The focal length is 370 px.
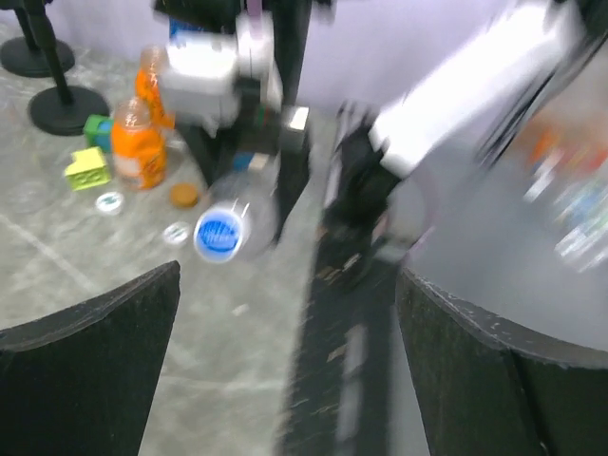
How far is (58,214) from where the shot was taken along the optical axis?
0.461 metres

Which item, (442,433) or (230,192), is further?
(230,192)

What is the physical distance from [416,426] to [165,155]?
45.2 cm

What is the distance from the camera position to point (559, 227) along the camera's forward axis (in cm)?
64.1

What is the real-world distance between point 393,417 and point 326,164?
390 mm

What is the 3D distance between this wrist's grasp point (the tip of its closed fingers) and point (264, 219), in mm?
122

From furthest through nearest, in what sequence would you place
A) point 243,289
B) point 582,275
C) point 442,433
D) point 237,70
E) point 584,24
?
point 582,275
point 243,289
point 584,24
point 237,70
point 442,433

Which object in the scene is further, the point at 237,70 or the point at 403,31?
the point at 403,31

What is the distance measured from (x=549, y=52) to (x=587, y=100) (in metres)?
0.529

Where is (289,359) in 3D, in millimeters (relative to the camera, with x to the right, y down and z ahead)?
(-15, 144, 414)

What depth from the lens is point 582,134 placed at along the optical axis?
29.17 inches

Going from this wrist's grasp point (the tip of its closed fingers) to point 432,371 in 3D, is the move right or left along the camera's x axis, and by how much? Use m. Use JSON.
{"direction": "right", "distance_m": 0.043}

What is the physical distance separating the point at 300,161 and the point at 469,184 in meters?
0.497

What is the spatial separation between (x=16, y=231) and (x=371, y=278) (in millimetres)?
441

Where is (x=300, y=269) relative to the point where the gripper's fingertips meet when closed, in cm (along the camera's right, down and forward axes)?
(0.3, 3.3, 33.8)

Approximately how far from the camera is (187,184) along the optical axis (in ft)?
1.705

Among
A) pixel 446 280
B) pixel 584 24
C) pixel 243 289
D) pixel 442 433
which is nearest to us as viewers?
pixel 442 433

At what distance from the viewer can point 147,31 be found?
68.4cm

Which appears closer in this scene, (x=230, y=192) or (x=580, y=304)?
(x=230, y=192)

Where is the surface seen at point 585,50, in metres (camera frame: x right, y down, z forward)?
(0.255, -0.162, 0.331)

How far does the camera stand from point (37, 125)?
0.534 metres

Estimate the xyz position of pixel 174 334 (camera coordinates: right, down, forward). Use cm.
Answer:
(-14.0, 11.4, 40.3)

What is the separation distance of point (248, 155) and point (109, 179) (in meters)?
0.282

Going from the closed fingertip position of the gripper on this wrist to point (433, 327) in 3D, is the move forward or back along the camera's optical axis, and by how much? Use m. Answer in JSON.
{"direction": "back", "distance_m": 0.045}

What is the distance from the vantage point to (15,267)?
1.346ft

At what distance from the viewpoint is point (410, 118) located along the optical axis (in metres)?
0.400

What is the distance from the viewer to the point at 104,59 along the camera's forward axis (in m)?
0.669
